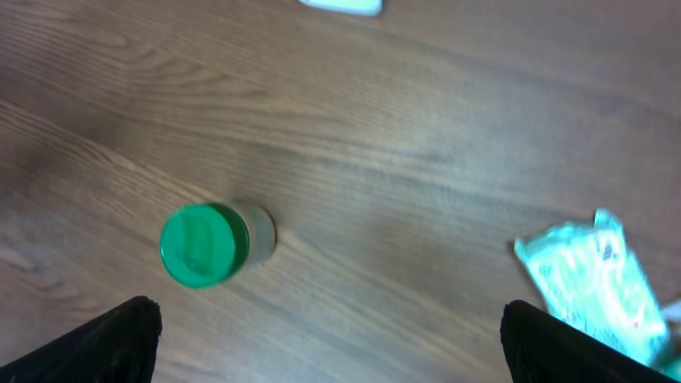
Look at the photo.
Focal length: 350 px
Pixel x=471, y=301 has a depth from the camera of 29.9cm.
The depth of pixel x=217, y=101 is 35.7cm.
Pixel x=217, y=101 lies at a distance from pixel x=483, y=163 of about 26.7cm.
